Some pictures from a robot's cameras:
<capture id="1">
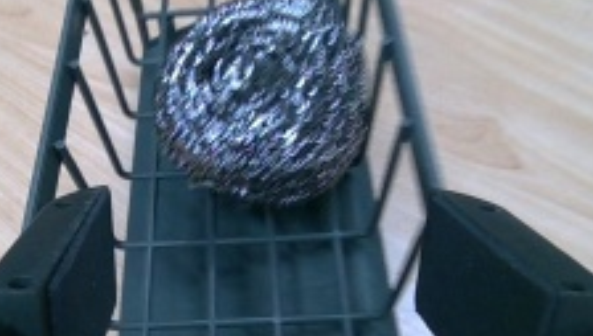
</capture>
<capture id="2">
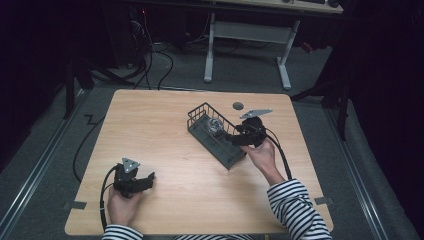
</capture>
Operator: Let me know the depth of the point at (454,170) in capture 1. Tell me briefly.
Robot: It's about 10.0 inches away.
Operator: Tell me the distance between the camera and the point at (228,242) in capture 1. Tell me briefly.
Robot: Roughly 7.4 inches from the viewpoint.
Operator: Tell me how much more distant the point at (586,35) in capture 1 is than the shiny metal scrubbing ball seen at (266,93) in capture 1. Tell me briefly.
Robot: 5.4 inches more distance.
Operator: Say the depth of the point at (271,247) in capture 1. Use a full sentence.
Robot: The camera is 7.4 inches from the point at (271,247) in capture 1.
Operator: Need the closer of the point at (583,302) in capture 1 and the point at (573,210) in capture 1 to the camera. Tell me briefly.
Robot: Going with the point at (583,302) in capture 1.
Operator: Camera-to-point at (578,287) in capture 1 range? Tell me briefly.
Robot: 2.9 inches, roughly.
